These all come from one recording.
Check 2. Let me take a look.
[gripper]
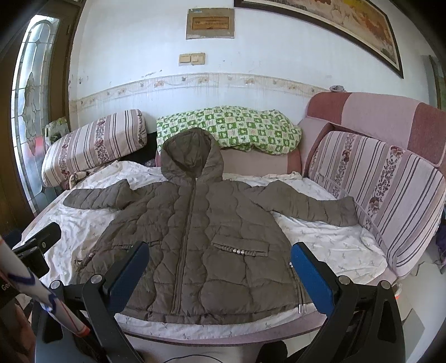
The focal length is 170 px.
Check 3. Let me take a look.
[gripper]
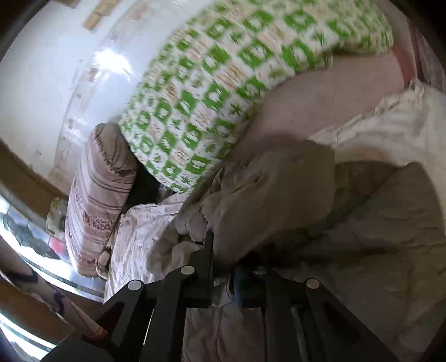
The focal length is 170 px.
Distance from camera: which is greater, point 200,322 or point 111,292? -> Point 111,292
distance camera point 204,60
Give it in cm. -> 20.5 centimeters
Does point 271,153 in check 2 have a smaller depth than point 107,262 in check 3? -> Nope
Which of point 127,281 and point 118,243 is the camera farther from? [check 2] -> Point 118,243
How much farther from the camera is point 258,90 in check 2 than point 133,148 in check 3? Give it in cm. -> 60.1 centimeters
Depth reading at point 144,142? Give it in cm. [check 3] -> 34.4 centimeters
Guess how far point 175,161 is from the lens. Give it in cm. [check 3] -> 33.9 centimeters
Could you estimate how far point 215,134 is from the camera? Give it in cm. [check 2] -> 77.2 centimeters
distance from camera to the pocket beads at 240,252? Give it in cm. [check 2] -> 38.7 centimeters
